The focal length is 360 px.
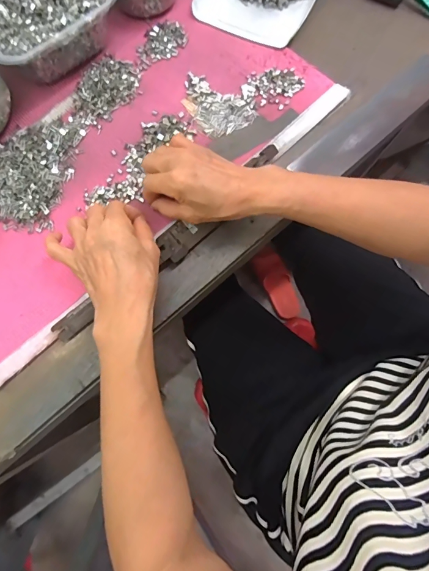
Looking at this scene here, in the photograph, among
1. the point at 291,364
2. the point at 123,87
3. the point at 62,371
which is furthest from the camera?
the point at 291,364

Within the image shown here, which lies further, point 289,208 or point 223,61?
point 223,61

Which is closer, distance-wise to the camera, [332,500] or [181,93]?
[332,500]

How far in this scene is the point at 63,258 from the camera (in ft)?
1.075

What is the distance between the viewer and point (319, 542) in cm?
24.9

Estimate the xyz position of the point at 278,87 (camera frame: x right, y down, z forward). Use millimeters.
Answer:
(79, -247, 424)

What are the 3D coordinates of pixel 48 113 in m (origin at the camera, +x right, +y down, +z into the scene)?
(-0.211, -0.219, 0.412)

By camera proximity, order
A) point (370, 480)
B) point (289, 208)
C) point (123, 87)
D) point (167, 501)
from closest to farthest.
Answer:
point (370, 480)
point (167, 501)
point (289, 208)
point (123, 87)

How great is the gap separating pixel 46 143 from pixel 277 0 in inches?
14.28

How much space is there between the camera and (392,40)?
454 mm

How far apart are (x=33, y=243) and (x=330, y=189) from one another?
0.320 m

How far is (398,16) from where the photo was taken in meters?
0.465

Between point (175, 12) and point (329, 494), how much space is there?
0.559 m

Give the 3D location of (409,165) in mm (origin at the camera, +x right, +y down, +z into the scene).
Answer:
(548, -345, 1033)

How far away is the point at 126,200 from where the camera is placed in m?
0.395

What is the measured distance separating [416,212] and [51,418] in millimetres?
396

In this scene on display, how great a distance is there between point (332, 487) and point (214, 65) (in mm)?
459

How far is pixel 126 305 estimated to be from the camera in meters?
0.297

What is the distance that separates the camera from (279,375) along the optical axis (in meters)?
0.561

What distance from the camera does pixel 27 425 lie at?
36.3 cm

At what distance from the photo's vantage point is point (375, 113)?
17.04 inches

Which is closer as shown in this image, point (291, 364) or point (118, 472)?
point (118, 472)

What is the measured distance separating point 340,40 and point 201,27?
18.7cm
